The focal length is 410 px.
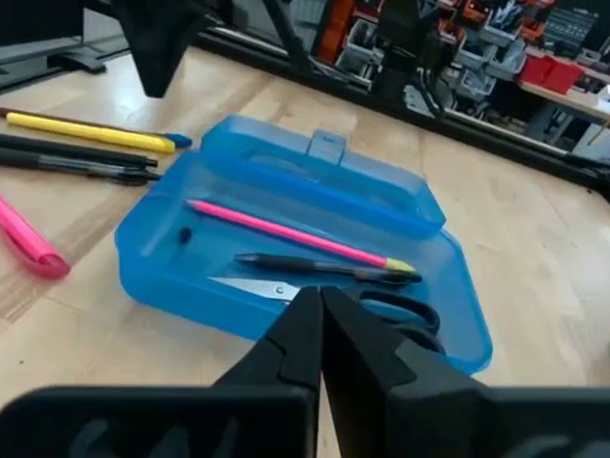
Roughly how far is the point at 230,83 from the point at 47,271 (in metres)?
0.404

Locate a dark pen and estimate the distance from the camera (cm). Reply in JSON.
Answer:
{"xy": [313, 266], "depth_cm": 27.9}

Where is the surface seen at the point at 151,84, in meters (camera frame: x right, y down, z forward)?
(-0.123, -0.116, 0.323)

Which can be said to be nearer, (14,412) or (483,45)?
(14,412)

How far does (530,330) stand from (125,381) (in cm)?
27.4

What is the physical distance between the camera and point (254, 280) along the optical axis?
0.847 ft

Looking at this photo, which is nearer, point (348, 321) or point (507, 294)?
point (348, 321)

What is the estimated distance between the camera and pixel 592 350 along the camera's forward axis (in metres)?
0.312

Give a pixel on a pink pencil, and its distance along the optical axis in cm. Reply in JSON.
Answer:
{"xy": [289, 234], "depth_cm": 30.5}

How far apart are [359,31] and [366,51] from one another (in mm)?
170

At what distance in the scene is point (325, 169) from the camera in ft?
1.356

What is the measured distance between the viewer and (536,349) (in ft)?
0.951

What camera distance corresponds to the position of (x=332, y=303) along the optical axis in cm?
9.3

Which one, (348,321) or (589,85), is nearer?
(348,321)

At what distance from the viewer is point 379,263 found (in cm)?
30.7

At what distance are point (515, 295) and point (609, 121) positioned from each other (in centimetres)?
188.1

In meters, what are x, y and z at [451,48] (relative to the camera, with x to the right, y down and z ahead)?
(0.619, -0.764, 1.789)

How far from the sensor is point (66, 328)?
0.643ft

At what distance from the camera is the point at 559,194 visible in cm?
57.6
